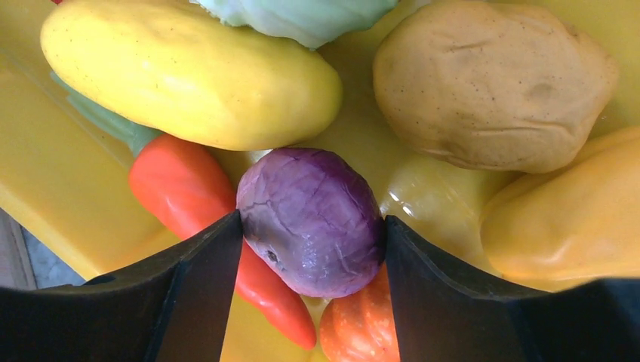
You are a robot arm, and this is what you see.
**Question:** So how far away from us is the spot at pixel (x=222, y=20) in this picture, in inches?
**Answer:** 4.5

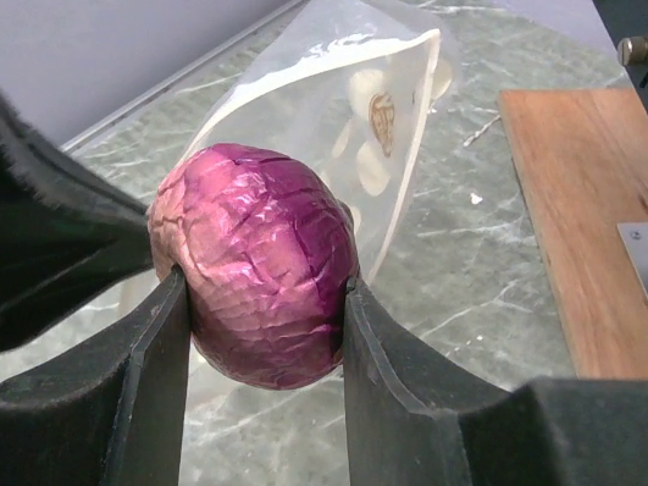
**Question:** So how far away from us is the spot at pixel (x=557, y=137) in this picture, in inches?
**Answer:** 20.4

